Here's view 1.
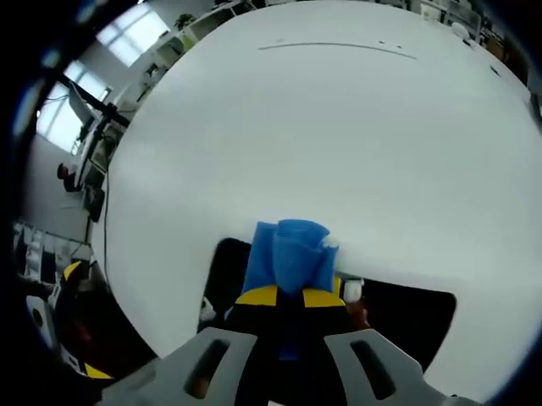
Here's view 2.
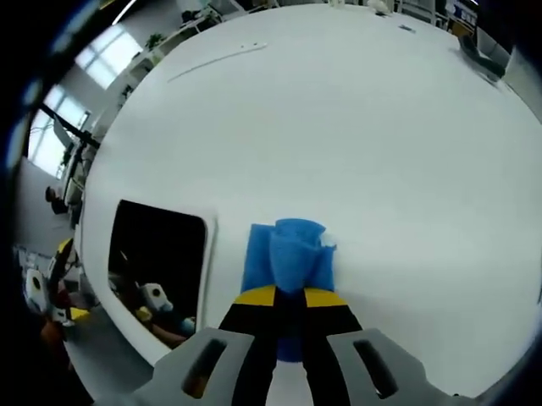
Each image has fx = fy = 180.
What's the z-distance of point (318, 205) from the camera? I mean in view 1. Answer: The depth of point (318, 205) is 14.5 cm.
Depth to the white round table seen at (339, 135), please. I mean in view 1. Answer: The camera is separated from the white round table seen at (339, 135) by 15.5 cm.
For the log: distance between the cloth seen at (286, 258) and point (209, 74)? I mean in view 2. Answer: Measured point to point, the cloth seen at (286, 258) and point (209, 74) are 35.8 cm apart.
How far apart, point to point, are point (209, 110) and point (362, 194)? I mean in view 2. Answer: The 3D distance between point (209, 110) and point (362, 194) comes to 22.2 cm.
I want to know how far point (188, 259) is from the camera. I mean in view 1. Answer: The distance from the camera to point (188, 259) is 17.0 cm.
